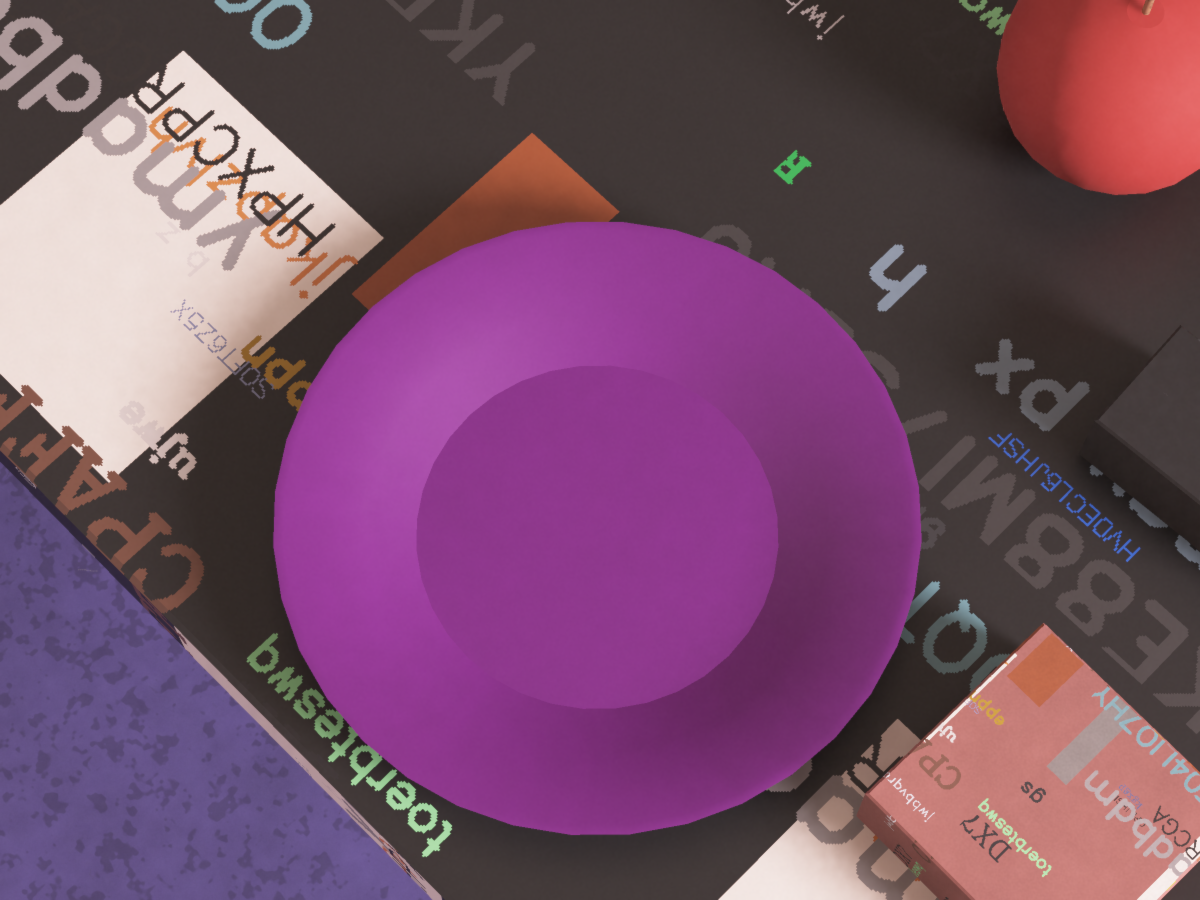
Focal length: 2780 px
- What's the z-distance of the plate at column 597, row 528 from the camera?
- 85.7cm.
- What's the z-distance of the point at column 459, row 430 from the camera?
- 86.8cm.
- What's the z-distance of the point at column 573, row 647 from the camera?
- 84.4cm.
- What's the z-distance of the point at column 41, row 482 from the camera?
- 86.6cm.
- What's the z-distance of the point at column 194, row 46 from the camera?
- 91.9cm.
